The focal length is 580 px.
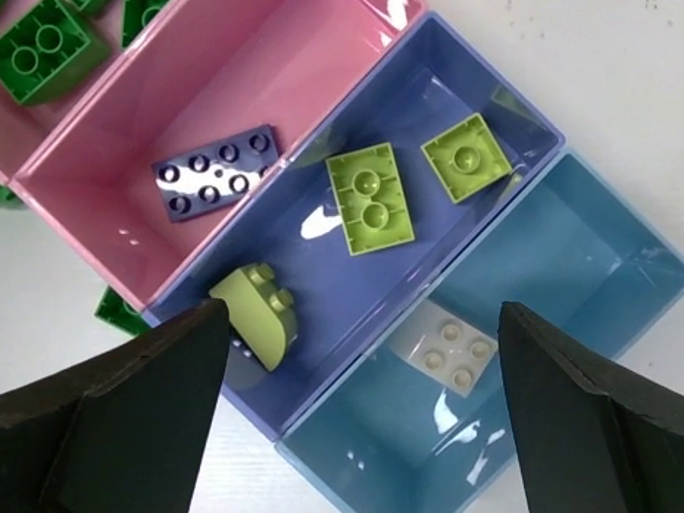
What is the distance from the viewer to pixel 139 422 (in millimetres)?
101

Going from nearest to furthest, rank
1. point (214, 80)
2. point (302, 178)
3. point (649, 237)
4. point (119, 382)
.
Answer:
point (119, 382) < point (649, 237) < point (302, 178) < point (214, 80)

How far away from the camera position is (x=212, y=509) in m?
0.314

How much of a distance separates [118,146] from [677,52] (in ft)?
0.910

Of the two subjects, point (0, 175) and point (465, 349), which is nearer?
point (0, 175)

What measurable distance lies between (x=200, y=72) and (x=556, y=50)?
176 millimetres

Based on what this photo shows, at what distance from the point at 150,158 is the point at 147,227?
3.6 centimetres

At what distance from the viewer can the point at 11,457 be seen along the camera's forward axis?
69 mm

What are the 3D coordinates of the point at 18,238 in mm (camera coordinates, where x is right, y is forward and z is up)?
(-171, 316, 10)

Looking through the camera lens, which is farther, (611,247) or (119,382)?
(611,247)

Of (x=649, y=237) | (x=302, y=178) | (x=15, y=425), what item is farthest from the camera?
(x=302, y=178)

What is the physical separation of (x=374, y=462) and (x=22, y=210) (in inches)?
8.81

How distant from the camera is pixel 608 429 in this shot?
7.5cm

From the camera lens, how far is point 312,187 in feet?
0.955

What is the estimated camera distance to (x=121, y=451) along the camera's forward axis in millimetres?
95

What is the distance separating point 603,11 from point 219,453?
302 mm

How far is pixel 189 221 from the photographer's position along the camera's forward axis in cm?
30.1

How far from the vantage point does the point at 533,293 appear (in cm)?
28.4

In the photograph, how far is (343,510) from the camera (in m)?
0.229

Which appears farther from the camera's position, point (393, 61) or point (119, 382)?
point (393, 61)

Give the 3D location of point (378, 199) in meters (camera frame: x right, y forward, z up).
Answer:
(0.018, 0.277, 0.028)

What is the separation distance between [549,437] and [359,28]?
0.237m

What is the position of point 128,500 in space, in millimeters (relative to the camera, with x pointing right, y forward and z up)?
(-35, 98, -40)
